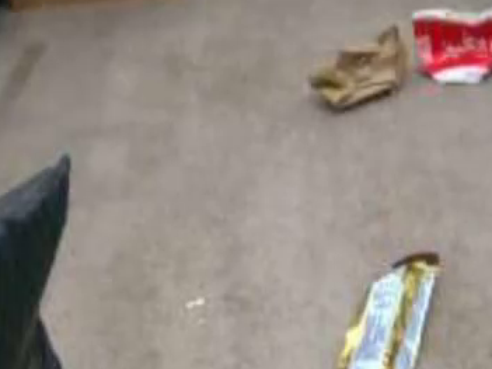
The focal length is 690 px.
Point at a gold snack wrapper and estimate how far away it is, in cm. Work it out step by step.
Location: (377, 359)
Opposite edges: (349, 331), (419, 346)
Apparent size = sqrt((419 - 349)^2 + (346 - 331)^2) = 72 px
Actual size ≈ 6.9 cm
Depth = focal length * actual size / apparent size = 690 * 6.9 / 72 = 66.1 cm
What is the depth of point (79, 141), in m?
1.075
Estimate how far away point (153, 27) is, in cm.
143.9
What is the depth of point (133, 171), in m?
0.991
